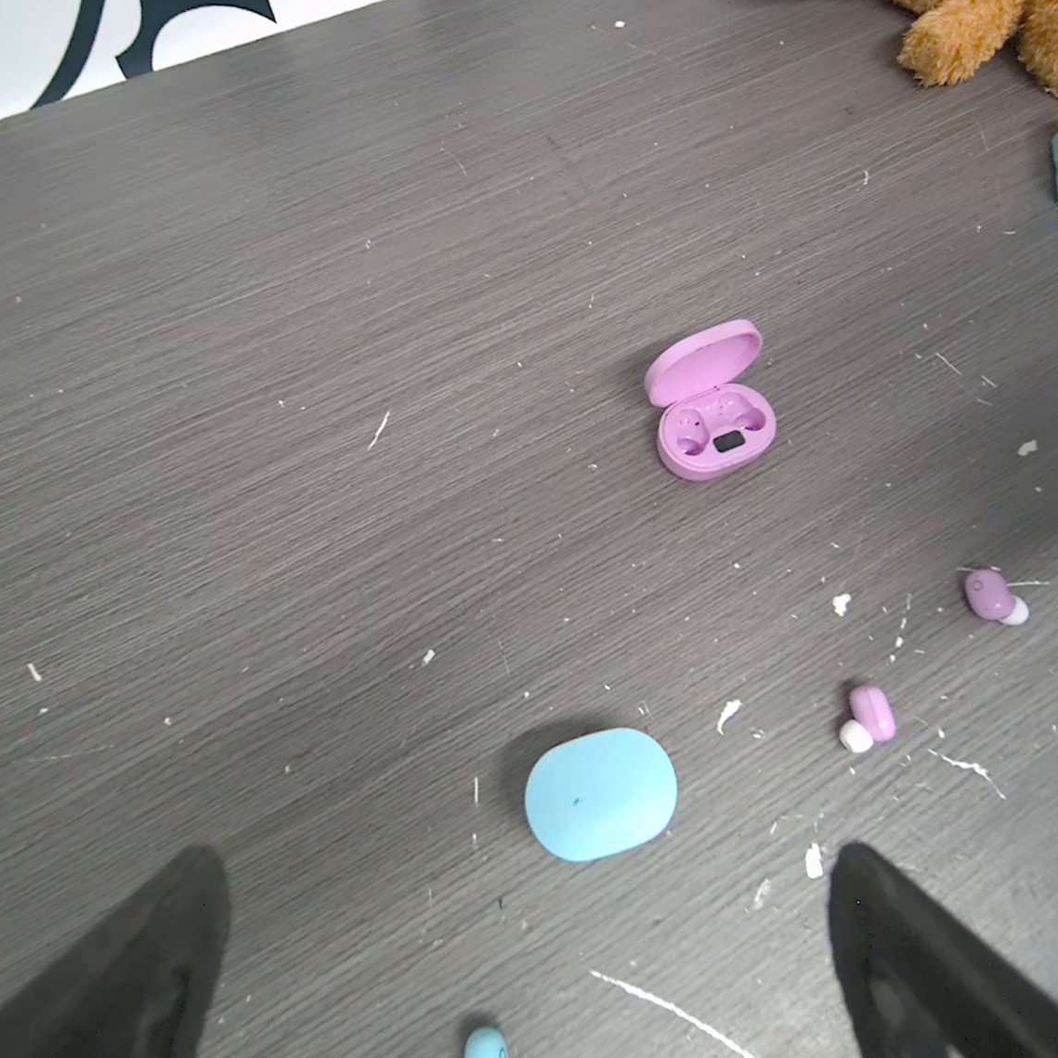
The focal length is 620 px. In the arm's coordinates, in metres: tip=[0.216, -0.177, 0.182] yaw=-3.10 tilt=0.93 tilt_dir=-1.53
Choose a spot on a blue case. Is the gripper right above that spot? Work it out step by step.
Blue case: pixel (597, 791)
Spot straight below the gripper: (514, 869)
Error right in the image ≈ 0.031 m
Error up in the image ≈ 0.025 m
Image right, in the arm's axes = (cos(yaw), sin(yaw)) = (cos(-3.10), sin(-3.10)) = (-0.999, -0.042)
Image up, in the arm's axes = (-sin(yaw), cos(yaw)) = (0.042, -0.999)
Move = error right × image right + error up × image up = 0.031 × (-0.999, -0.042) + 0.025 × (0.042, -0.999) = (-0.030, -0.026) m
Goal = tip + move = (0.216, -0.177) + (-0.030, -0.026) = (0.186, -0.203) m
Distance to move = √((-0.030)² + (-0.026)²) = 0.040 m
Lined up (within 0.02 m)? 0.040 ≥ 0.02, so no
